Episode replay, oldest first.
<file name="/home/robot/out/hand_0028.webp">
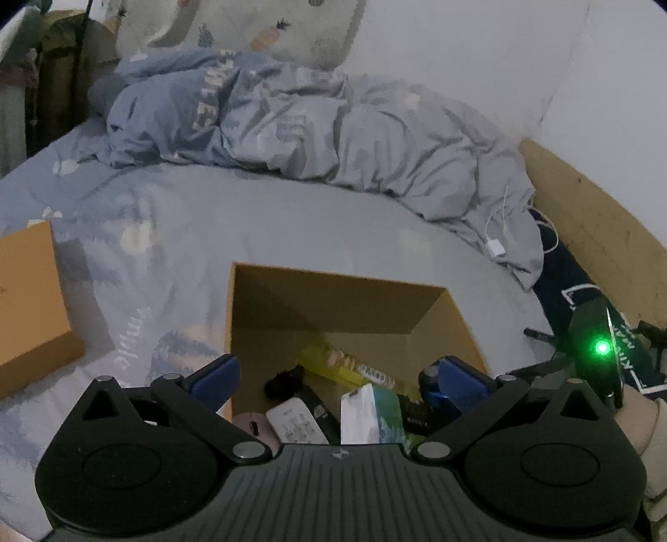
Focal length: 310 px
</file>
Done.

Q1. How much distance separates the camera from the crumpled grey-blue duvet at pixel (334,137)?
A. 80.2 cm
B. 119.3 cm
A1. A

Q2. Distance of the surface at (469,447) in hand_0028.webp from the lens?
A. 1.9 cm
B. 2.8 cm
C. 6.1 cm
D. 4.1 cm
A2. C

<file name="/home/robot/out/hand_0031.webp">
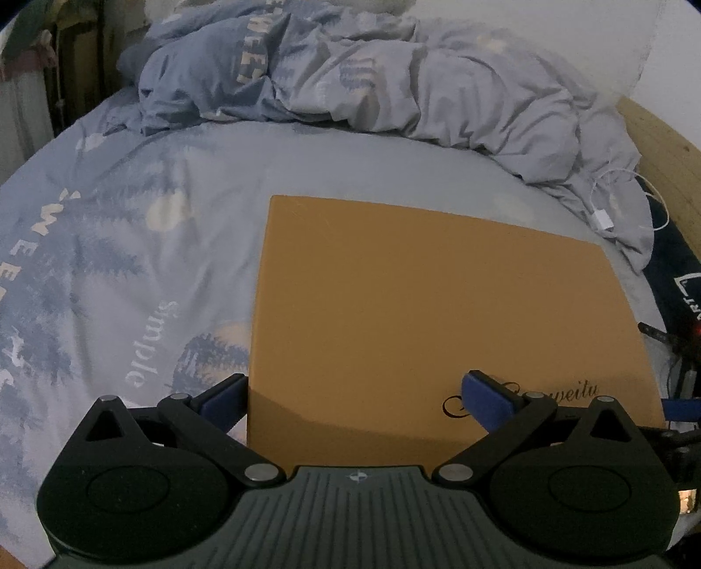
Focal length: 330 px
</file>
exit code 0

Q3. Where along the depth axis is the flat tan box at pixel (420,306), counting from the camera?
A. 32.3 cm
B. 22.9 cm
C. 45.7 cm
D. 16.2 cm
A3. D

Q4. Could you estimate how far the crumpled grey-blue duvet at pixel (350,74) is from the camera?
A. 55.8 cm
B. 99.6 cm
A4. A

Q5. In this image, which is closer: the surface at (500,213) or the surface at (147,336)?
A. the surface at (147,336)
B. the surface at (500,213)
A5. A

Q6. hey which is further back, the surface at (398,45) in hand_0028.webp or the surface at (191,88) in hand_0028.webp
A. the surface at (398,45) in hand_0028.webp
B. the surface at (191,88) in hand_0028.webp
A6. A

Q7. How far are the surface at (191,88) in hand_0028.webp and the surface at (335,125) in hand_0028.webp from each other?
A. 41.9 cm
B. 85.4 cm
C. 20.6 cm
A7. A

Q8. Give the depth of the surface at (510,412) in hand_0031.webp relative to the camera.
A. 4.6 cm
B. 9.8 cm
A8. B

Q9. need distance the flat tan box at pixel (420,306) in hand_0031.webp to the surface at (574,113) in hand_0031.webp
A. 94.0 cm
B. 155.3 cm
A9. A

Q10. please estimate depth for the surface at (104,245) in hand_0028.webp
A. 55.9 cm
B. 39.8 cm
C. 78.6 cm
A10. B

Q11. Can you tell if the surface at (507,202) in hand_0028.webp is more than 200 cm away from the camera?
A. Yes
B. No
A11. B

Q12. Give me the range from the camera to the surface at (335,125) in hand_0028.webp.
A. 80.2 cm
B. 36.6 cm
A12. A

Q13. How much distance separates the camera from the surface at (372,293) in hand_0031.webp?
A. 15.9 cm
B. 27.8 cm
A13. A

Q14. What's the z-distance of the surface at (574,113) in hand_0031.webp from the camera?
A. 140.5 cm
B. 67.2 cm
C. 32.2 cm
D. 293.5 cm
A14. B

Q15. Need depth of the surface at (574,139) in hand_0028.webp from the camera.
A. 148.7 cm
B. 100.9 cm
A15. B

